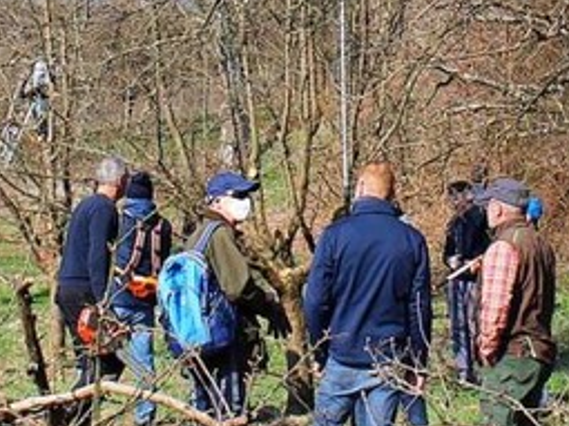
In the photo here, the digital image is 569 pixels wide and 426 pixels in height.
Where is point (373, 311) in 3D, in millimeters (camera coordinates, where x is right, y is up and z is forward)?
(414, -455, 7598)

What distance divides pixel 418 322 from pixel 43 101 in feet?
20.1

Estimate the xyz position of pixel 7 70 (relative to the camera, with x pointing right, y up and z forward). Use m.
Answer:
(-2.46, 1.27, 14.83)

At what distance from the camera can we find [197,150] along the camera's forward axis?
459 inches

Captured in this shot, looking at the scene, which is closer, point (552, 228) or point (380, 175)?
point (380, 175)

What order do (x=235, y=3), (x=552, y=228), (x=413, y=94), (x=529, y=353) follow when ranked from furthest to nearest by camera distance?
(x=552, y=228) > (x=413, y=94) > (x=235, y=3) > (x=529, y=353)

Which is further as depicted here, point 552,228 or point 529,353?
point 552,228

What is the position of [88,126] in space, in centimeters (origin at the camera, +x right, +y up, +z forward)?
(-155, 69, 1311)

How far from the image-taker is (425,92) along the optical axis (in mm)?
14499

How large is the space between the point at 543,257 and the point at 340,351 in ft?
3.41

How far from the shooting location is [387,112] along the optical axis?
1120 cm

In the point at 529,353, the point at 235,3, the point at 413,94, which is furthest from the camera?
the point at 413,94

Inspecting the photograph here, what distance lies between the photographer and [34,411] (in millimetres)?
4336

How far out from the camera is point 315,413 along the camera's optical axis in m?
7.58

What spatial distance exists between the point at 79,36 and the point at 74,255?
3.56 meters

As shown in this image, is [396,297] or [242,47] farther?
[242,47]

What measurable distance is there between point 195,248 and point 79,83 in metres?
4.98

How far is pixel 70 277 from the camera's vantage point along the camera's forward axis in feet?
32.5

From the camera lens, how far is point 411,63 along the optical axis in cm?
1094

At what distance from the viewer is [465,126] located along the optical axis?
17624 mm

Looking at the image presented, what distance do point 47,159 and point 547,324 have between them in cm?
596

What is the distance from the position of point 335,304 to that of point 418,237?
0.53 meters

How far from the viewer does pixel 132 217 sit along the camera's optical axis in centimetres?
984
